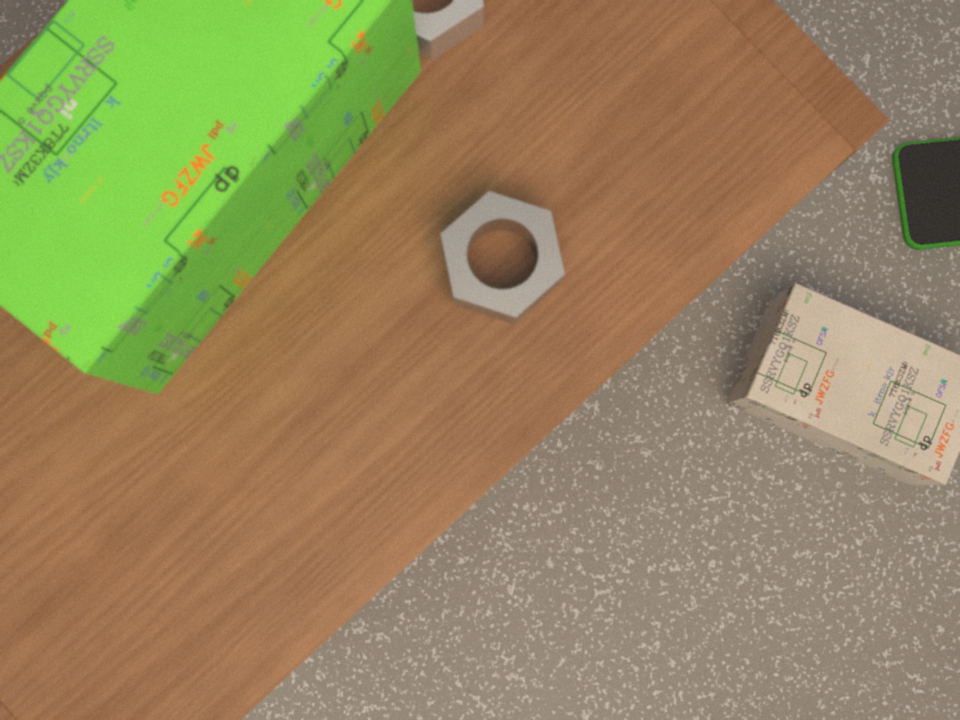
Q: The box at pixel (854, 386) is how far from the camera? Use millimetres. Number only.
A: 750
Q: How far is the nut at pixel (518, 223) away from the box at pixel (854, 386)? Use millimetres. Number only.
A: 440
Q: Measured from the camera, is pixel (851, 401) farther than the nut at pixel (518, 223)? Yes or no?
A: yes
Q: how far pixel (837, 331) from pixel (316, 675)
Use millimetres. Number only.
A: 379
Q: Please give distance of pixel (228, 309) from pixel (294, 4). Use millimetres. Number only.
A: 101
Q: How far do you reckon pixel (851, 401) is from pixel (242, 200)? Use millimetres. Number only.
A: 515
Q: What is the depth value of pixel (228, 309)? Use millimetres. Number only.
A: 379
